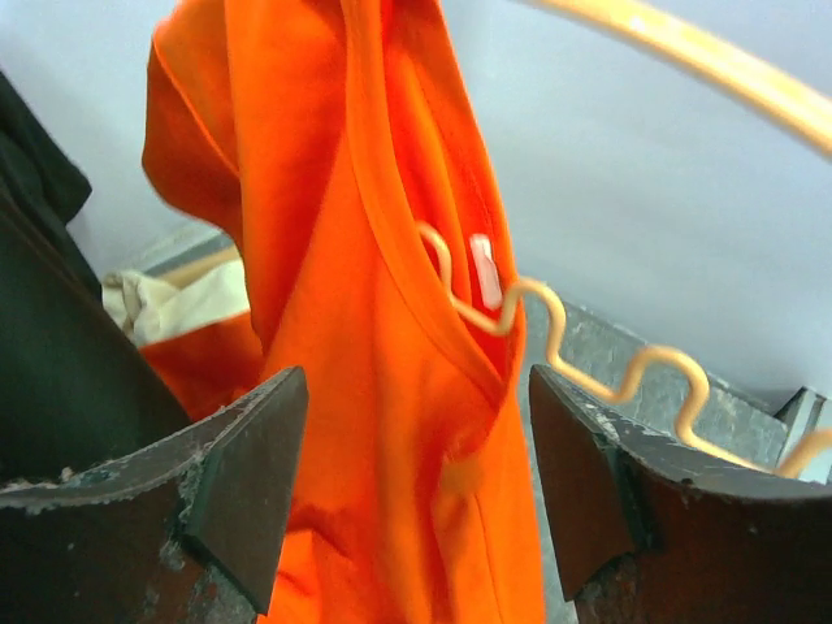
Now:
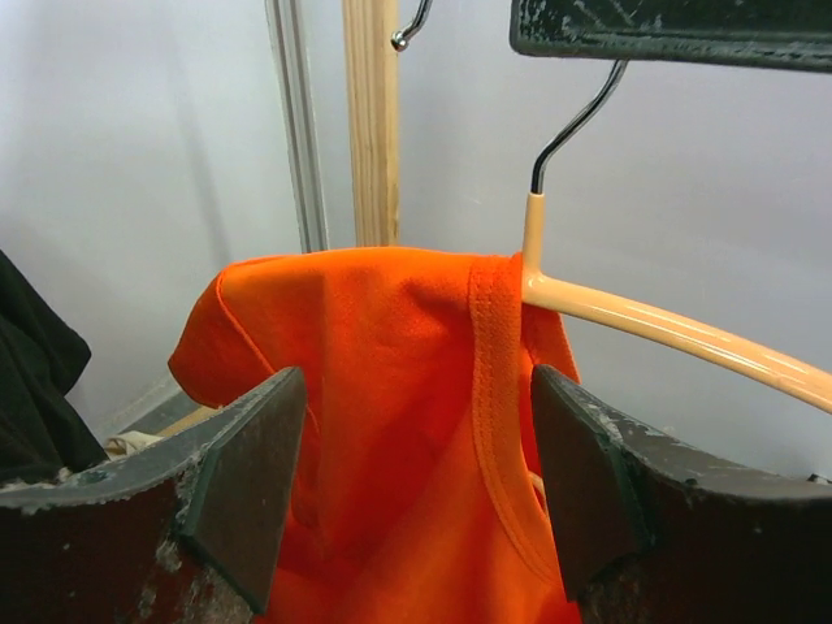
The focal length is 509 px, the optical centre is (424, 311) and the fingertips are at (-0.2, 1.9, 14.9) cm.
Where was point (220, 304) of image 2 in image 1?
[160, 61]
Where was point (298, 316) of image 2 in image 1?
[217, 54]
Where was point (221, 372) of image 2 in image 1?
[173, 153]
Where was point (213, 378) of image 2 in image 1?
[170, 164]
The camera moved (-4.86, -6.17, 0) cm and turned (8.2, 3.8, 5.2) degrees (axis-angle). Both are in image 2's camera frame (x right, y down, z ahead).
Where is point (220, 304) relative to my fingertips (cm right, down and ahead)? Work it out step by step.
In image 1: (160, 61)
Lens distortion: small
Corrected for the turn = (160, 61) rotated by (-8.2, -3.8, -5.2) degrees = (113, 164)
Shift in y = 164 - 304 = -140 px
Pixels from centre = 164 - 311 = -147 px
Depth = (focal length · move down - pixels from centre · move ahead) / shift = (509 · (-6.17) - (-147) · 0) / (-140) = (-3140.53 - 0) / (-140) = -3140.53 / (-140) = 22.4 cm
Right of the camera = (x - centre x) · depth / focal length = (220 - 424) · 22.4 / 509 = -9.0 cm
Down from the camera = (y - centre y) · depth / focal length = (304 - 311) · 22.4 / 509 = -0.3 cm
Offset = (right, down, depth) - fingertips = (-9.0, -0.3, 22.4) - (-0.2, 1.9, 14.9) = (-8.8, -2.2, 7.5) cm
Between the fingers? no
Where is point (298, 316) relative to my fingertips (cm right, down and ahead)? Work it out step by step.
In image 1: (217, 54)
Lens distortion: small
Corrected for the turn = (217, 54) rotated by (-8.2, -3.8, -5.2) degrees = (171, 154)
Shift in y = 154 - 316 = -162 px
Pixels from centre = 154 - 311 = -157 px
Depth = (focal length · move down - pixels from centre · move ahead) / shift = (509 · (-6.17) - (-157) · 0) / (-162) = (-3140.53 - 0) / (-162) = -3140.53 / (-162) = 19.4 cm
Right of the camera = (x - centre x) · depth / focal length = (298 - 424) · 19.4 / 509 = -4.8 cm
Down from the camera = (y - centre y) · depth / focal length = (316 - 311) · 19.4 / 509 = 0.2 cm
Offset = (right, down, depth) - fingertips = (-4.8, 0.2, 19.4) - (-0.2, 1.9, 14.9) = (-4.6, -1.7, 4.5) cm
Between the fingers? no
